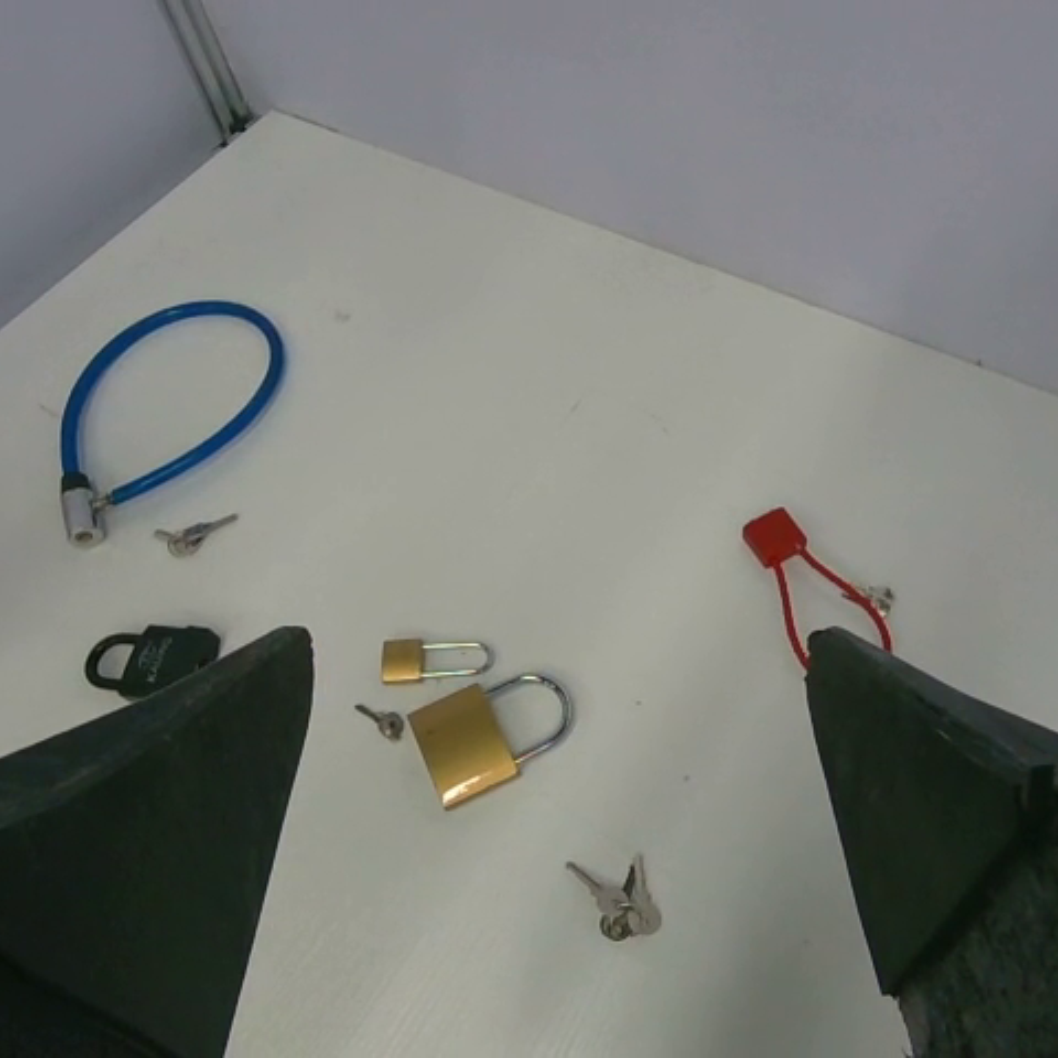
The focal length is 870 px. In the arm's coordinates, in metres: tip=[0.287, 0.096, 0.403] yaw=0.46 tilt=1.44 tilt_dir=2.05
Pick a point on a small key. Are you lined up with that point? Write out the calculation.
Small key: pixel (391, 726)
Where the gripper would land, going straight down: (624, 947)
Offset right in the picture ≈ -0.148 m
Offset up in the picture ≈ 0.132 m
Picture right, in the arm's axes = (cos(yaw), sin(yaw)) = (cos(0.46), sin(0.46)) = (0.896, 0.444)
Picture up, in the arm's axes = (-sin(yaw), cos(yaw)) = (-0.444, 0.896)
Move = offset right * picture right + offset up * picture up = -0.148 * (0.896, 0.444) + 0.132 * (-0.444, 0.896) = (-0.191, 0.053) m
Goal = tip + move = (0.287, 0.096) + (-0.191, 0.053) = (0.096, 0.149) m
Length of the move = sqrt((-0.191)^2 + 0.053^2) = 0.198 m
Lined up (within 0.02 m)? 0.198 >= 0.02, so no
